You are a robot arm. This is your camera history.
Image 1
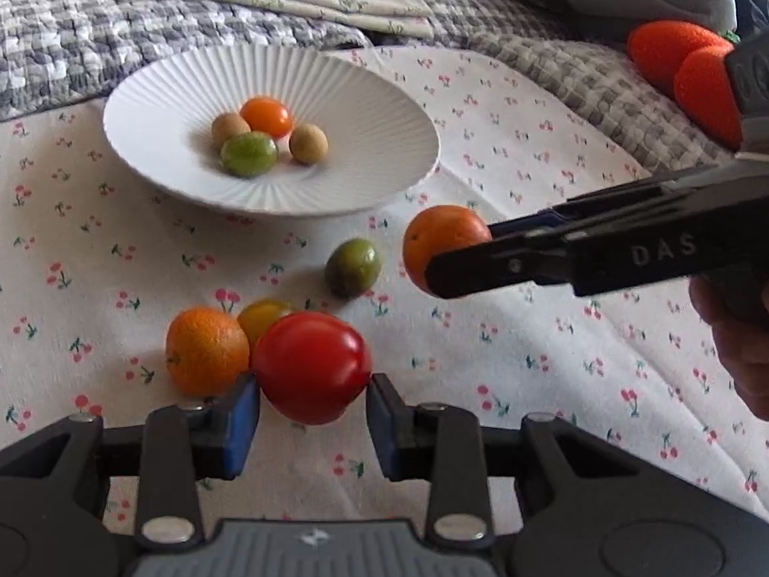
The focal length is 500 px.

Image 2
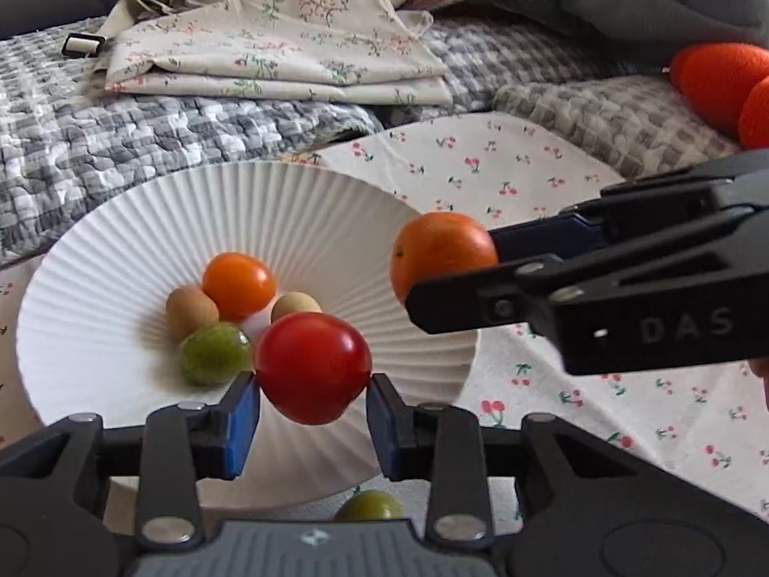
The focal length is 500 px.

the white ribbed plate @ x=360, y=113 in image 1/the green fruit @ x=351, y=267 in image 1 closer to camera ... green fruit
